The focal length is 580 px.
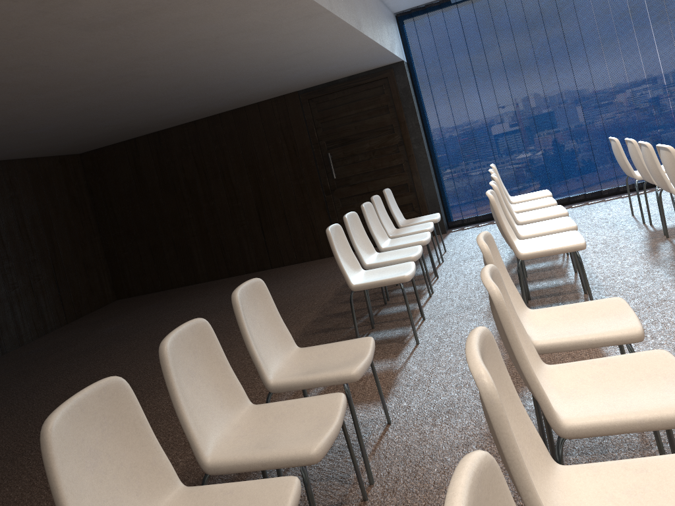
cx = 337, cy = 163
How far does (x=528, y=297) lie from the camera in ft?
14.2

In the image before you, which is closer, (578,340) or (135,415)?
(135,415)

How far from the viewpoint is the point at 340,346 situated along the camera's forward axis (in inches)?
113

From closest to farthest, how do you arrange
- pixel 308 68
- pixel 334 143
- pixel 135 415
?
pixel 135 415 → pixel 308 68 → pixel 334 143

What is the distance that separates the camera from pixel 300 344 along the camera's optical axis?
15.2ft

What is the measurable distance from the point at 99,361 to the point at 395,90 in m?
4.90

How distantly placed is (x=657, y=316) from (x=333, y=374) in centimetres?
214

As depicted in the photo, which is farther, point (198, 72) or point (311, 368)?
point (198, 72)

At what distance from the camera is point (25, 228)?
7996 mm

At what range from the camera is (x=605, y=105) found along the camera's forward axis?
7531 mm

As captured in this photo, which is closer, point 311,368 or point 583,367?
point 583,367

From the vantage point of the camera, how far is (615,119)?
753 centimetres

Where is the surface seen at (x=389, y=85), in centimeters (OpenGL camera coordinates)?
(73, 109, -800)

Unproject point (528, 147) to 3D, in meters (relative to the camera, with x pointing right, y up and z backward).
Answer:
(2.58, 0.22, -7.82)

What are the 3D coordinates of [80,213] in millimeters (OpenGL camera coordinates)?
(-4040, -776, -9090)

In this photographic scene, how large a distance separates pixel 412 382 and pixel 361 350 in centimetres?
81

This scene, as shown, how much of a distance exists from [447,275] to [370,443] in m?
3.03

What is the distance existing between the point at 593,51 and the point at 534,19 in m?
0.86

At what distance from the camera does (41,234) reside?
27.1ft

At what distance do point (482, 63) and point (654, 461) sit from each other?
693cm

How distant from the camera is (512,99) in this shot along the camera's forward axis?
25.6 feet

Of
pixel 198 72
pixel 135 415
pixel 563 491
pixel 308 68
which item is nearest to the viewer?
pixel 563 491

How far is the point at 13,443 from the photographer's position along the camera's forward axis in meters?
4.02
